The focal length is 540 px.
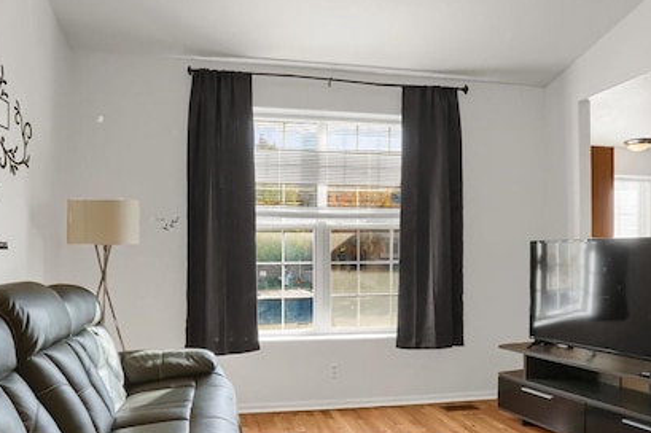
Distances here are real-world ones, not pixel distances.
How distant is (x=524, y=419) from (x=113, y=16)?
375cm

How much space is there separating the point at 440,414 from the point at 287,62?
2791 millimetres

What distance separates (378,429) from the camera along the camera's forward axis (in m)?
3.54

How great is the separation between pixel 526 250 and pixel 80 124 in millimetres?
3527

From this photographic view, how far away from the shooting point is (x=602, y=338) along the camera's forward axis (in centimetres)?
337

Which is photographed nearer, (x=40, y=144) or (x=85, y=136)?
(x=40, y=144)

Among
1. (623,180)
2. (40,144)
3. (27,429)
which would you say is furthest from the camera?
(623,180)

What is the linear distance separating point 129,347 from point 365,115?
95.7 inches

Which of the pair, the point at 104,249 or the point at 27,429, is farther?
the point at 104,249

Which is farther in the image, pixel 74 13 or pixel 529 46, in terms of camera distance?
pixel 529 46

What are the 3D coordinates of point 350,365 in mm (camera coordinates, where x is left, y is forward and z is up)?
(-191, 4084, -1138)

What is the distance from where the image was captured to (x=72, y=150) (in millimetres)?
3732

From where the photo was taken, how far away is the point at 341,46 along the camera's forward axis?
3.89 meters

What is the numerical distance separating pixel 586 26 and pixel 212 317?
322cm

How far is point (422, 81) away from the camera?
437 cm

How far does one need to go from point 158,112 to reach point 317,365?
2169 millimetres

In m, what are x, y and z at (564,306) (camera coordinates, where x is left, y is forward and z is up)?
(-1.59, 3.66, -0.61)

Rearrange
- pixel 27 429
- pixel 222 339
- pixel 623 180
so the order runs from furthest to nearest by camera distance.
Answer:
pixel 623 180 > pixel 222 339 > pixel 27 429

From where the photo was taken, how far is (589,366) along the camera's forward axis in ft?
10.7

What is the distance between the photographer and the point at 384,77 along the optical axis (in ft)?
14.1

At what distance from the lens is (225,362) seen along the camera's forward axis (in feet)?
12.7

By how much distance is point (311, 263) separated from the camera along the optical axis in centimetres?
422

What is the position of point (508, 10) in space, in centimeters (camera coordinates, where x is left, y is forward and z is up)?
(-118, 365, 132)
